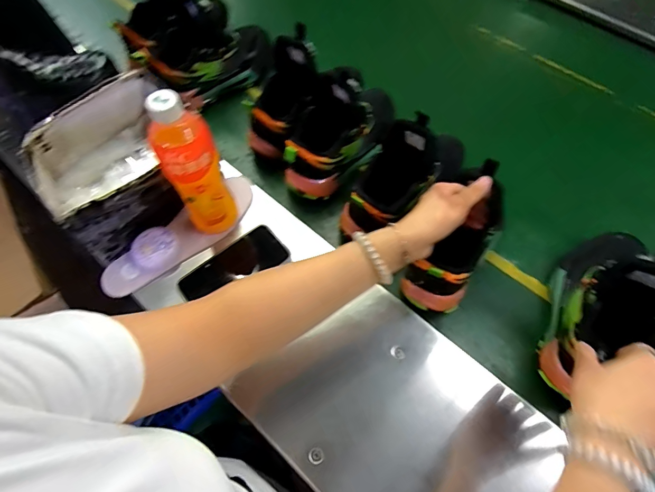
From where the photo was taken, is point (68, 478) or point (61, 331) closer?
point (68, 478)

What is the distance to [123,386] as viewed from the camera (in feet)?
0.832

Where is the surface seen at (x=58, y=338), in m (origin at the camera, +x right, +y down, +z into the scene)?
(-0.161, 0.055, 0.231)

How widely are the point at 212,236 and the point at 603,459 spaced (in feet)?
1.624

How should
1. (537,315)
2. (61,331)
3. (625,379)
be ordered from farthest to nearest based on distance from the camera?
(537,315) > (625,379) > (61,331)

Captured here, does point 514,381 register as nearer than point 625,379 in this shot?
No

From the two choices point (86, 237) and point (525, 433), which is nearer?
point (86, 237)

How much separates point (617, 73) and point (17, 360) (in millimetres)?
1122

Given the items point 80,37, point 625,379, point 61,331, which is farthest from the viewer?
point 80,37

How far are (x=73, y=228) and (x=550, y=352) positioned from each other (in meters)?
0.604

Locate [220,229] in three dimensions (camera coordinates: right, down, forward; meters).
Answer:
(-0.156, -0.024, 0.559)

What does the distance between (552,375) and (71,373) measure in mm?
493

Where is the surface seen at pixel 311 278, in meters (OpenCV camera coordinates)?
(-0.016, 0.033, 0.394)

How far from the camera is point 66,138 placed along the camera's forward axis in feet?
1.754

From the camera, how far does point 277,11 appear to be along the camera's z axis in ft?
4.260

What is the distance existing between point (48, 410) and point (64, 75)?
52.3 cm

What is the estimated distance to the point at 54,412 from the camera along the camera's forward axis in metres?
0.205

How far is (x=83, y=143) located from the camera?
553 mm

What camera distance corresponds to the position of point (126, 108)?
0.574 m

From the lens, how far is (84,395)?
22.6cm

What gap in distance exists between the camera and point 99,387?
0.778ft

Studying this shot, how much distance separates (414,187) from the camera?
50.9cm
